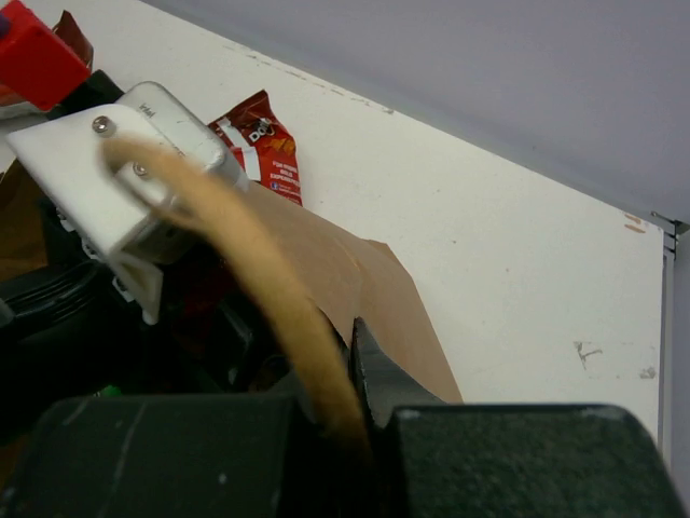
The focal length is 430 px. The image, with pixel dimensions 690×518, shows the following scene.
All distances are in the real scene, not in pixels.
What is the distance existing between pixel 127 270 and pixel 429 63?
59.8 cm

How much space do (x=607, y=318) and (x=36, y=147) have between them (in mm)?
588

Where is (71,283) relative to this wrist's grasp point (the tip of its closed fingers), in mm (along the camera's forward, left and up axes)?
(15, 109, 11)

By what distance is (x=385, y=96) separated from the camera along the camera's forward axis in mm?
665

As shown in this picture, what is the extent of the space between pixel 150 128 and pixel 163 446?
0.372 feet

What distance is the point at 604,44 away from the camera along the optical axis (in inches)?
20.02

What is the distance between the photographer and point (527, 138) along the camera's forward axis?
25.27 inches

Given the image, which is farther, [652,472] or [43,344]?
[43,344]

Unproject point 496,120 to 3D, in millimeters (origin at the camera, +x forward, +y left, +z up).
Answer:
(639, -216, 220)

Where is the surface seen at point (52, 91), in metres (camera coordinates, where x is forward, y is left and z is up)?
(0.120, 0.087, 0.050)

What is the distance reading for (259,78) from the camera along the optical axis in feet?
2.099

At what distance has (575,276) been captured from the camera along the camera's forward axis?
21.75 inches

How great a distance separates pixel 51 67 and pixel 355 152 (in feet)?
1.633

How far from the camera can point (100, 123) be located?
120 mm

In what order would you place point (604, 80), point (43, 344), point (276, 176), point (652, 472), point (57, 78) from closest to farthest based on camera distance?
point (652, 472)
point (57, 78)
point (43, 344)
point (276, 176)
point (604, 80)

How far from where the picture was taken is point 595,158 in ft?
2.042

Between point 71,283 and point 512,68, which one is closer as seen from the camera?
point 71,283

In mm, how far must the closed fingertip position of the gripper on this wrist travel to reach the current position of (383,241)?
386

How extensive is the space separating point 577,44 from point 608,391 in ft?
1.376

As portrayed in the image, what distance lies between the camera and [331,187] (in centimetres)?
55.9

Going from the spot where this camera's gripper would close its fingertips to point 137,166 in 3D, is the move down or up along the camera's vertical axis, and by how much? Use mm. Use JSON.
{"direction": "up", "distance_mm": 45}

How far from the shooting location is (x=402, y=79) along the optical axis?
64.9 cm

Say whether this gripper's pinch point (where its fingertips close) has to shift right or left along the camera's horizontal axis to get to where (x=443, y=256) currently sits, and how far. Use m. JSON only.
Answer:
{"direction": "right", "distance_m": 0.115}

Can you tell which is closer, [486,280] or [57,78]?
[57,78]

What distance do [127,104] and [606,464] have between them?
0.142m

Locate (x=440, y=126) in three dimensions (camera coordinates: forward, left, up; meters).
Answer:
(0.653, -0.134, 0.214)

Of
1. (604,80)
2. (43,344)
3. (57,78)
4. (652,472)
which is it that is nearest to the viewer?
(652,472)
